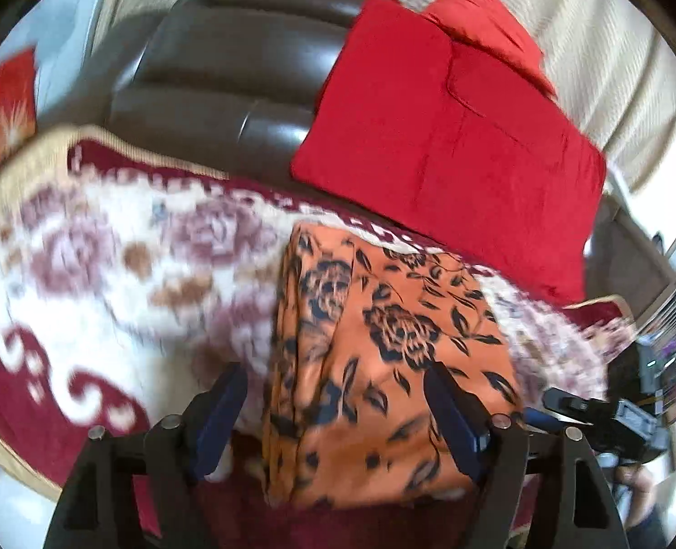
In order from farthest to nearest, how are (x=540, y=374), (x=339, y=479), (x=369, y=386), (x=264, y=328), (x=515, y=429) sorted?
(x=540, y=374) > (x=264, y=328) > (x=369, y=386) > (x=339, y=479) > (x=515, y=429)

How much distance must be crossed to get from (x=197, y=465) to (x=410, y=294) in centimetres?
22.8

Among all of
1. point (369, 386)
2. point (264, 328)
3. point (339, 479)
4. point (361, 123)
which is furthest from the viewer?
point (361, 123)

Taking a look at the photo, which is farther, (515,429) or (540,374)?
(540,374)

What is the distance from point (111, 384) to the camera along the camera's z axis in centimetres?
14.9

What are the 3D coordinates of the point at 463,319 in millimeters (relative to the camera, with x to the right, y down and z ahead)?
(126, 44, 258)

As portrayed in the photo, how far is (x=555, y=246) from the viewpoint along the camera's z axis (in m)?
0.587

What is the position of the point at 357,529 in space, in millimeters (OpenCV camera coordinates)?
(17, 187, 143)

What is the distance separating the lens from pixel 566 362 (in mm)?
409

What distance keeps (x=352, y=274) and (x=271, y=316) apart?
8.3 centimetres

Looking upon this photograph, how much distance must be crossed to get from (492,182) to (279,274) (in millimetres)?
512

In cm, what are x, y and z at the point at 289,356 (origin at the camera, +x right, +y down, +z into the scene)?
(-3.3, 5.6, 18.5)

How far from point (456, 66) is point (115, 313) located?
744 millimetres

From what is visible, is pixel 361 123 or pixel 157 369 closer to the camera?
pixel 157 369

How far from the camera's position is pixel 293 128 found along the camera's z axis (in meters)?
0.440

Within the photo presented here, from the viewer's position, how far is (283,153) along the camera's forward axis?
446mm

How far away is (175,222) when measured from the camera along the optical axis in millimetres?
302

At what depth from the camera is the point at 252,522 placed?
0.125 m

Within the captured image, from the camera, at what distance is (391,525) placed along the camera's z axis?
0.496 feet

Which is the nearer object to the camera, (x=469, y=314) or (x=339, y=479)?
(x=339, y=479)

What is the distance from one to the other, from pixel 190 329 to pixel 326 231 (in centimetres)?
15.5

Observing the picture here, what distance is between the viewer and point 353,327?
19.9 centimetres

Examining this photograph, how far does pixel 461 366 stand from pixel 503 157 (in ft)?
1.788
